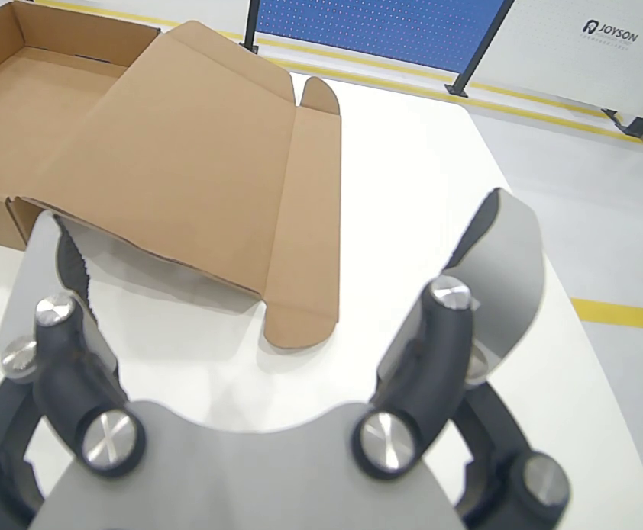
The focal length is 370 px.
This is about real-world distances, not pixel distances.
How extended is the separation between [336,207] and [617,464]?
310 millimetres

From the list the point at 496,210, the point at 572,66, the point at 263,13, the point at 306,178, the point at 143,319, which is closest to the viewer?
the point at 496,210

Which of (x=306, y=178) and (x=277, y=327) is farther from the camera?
(x=306, y=178)

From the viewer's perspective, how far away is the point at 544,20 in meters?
2.138

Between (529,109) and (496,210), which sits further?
(529,109)

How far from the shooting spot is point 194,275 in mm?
310

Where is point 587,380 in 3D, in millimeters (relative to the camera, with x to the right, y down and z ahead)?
(231, 99, 372)

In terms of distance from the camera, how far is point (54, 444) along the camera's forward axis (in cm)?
21.4

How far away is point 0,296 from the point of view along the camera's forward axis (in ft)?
0.812

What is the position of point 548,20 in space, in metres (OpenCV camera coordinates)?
(1.380, -1.447, 2.140)

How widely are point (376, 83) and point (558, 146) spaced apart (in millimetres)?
1139

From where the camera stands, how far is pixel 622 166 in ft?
7.810

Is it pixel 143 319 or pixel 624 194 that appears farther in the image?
pixel 624 194

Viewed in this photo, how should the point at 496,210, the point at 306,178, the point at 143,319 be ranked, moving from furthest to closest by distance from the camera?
the point at 306,178 → the point at 143,319 → the point at 496,210

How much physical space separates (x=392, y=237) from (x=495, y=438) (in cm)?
32.5

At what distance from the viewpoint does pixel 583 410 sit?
0.354 metres

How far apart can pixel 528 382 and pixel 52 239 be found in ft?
1.224

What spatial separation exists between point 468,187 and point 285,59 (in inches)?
82.01

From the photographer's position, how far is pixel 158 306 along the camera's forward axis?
0.937 feet

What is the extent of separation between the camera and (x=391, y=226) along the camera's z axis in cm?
41.3

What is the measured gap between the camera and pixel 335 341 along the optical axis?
320mm

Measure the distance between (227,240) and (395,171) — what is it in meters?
0.253

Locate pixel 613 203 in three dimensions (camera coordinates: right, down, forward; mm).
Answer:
(1524, -325, 2093)
